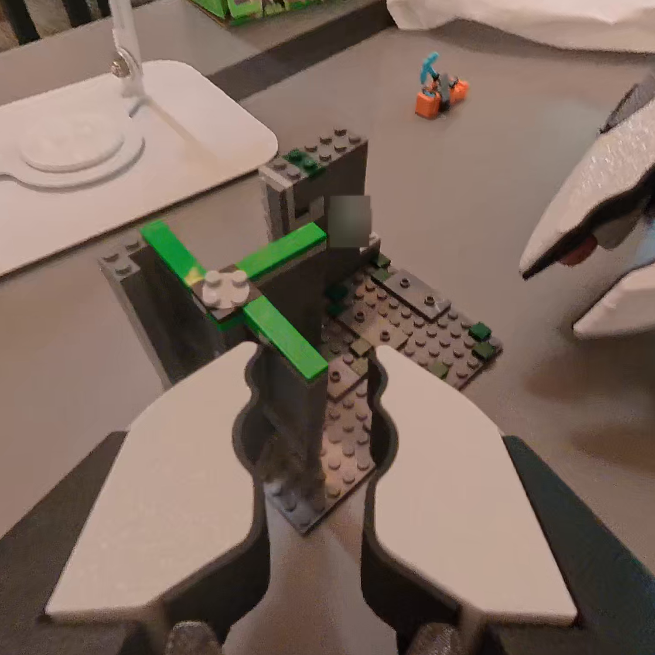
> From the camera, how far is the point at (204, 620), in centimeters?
Close to 6.3 centimeters.
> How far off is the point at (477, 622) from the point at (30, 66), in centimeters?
Somewhere around 48.8 centimeters.
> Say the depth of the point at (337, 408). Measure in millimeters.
Its depth is about 200 millimeters.
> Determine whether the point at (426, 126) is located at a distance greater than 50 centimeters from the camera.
No.
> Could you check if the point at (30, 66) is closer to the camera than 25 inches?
Yes.
